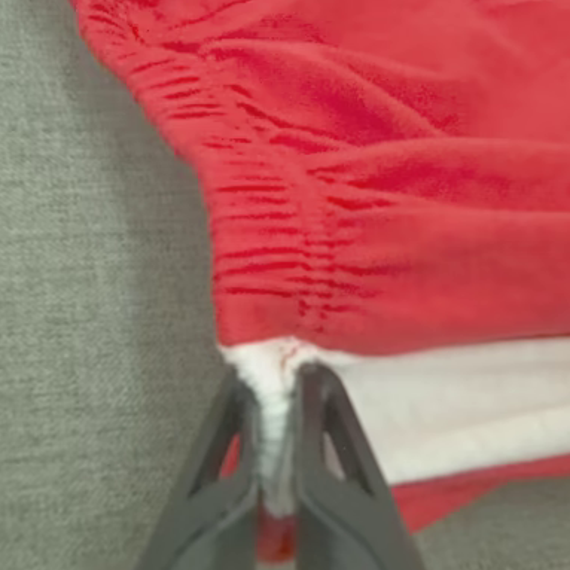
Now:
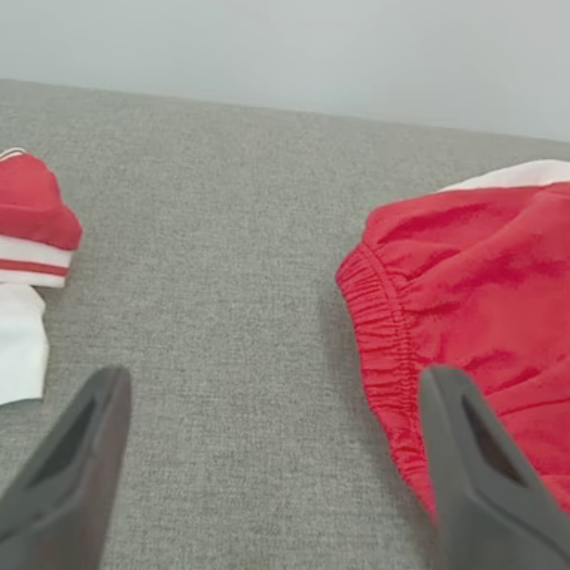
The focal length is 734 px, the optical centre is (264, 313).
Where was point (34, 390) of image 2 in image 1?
out of view
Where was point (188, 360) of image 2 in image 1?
out of view
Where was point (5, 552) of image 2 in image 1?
on the gripper
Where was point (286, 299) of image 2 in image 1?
out of view
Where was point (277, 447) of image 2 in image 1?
out of view
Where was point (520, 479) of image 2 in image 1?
on the gripper
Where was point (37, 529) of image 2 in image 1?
on the gripper
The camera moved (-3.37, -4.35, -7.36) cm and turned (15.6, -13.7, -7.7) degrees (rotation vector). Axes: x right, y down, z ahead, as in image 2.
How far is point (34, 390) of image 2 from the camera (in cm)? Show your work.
In image 1: out of view, so can't triangulate
Depth by eye ~ 22.7 cm
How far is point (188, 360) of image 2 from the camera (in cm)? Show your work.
In image 1: out of view, so can't triangulate
Depth by eye ~ 25.3 cm
